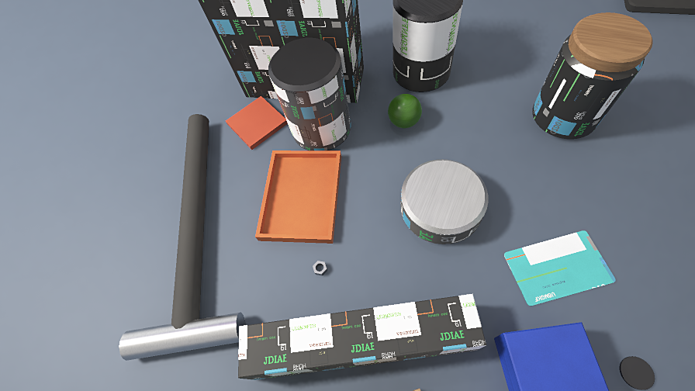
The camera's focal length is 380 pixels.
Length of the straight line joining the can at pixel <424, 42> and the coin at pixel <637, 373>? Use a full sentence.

The segment joining the can at pixel <424, 42> and the coin at pixel <637, 373> has a length of 14.3 inches.

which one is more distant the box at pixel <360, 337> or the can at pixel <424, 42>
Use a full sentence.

Between the box at pixel <360, 337> and the can at pixel <424, 42>, the one lying at greater depth is the can.

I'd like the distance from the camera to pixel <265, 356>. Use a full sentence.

The distance between the lens and pixel <265, 356> is 12.3 inches.

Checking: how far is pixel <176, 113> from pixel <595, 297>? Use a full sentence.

Pixel <595, 297> lies at a distance from pixel <176, 113> of about 20.8 inches.

